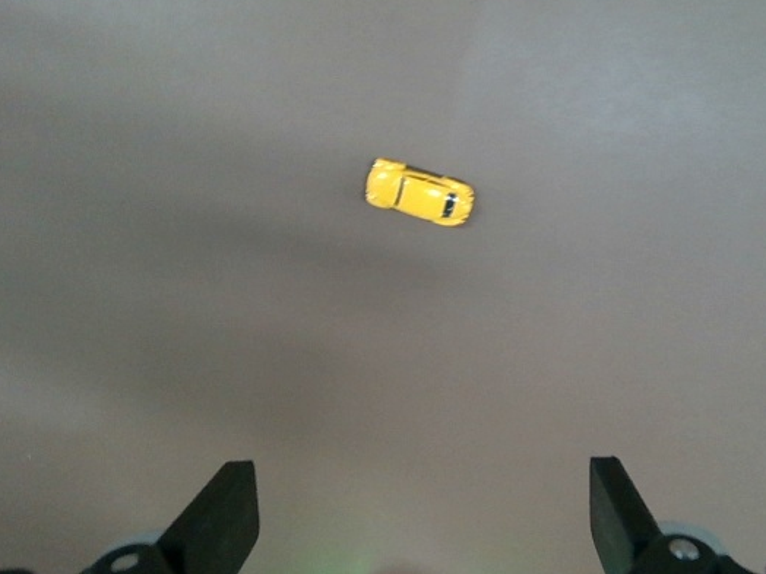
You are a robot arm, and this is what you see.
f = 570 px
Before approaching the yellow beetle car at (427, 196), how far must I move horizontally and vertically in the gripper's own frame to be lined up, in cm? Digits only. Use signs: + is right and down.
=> -2, -8
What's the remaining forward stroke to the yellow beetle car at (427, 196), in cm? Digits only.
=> 38
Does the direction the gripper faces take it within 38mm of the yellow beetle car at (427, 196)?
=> No
